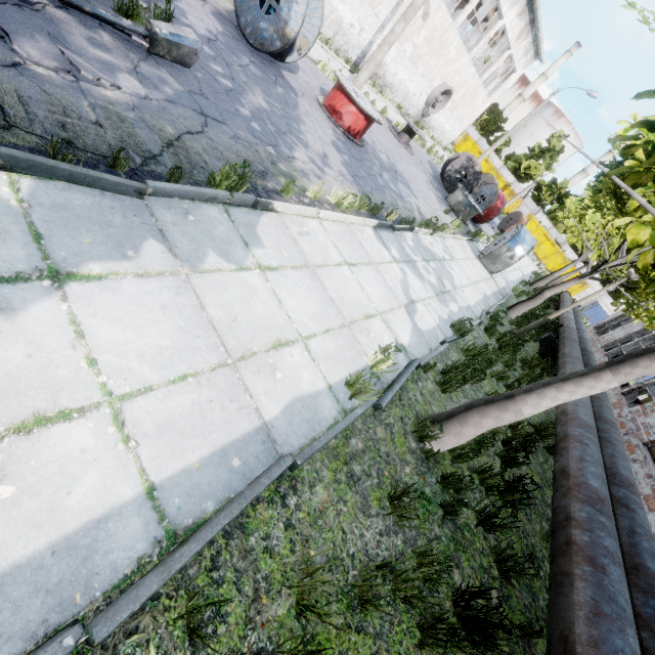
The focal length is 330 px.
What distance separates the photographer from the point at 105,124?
138 inches

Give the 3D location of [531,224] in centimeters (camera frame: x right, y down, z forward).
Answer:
(2640, -1330, 4234)

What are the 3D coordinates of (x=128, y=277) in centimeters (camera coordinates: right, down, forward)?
(-166, -41, 273)

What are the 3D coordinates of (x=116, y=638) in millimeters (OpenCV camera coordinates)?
(-1063, 1563, 1647)

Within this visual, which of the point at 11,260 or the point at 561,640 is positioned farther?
the point at 561,640

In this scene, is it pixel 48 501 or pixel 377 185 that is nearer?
pixel 48 501

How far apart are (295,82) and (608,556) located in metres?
11.8

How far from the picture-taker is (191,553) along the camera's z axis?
1.92 meters

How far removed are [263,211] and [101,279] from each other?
2.61 metres

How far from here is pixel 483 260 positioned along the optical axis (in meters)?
13.7

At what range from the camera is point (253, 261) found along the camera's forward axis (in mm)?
3934

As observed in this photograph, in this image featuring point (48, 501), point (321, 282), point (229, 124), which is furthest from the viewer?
point (229, 124)

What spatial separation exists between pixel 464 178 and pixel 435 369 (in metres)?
16.7

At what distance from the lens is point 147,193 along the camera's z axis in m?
3.34

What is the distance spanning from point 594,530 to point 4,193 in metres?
6.00

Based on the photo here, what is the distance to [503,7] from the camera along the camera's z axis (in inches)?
837

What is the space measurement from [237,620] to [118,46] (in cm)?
651

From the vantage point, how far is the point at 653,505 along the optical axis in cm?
737

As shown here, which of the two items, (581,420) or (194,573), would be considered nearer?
(194,573)

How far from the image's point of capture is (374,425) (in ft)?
12.5

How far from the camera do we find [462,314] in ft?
27.5

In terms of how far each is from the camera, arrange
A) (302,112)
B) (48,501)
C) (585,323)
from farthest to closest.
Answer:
1. (585,323)
2. (302,112)
3. (48,501)

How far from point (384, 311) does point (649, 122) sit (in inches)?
146
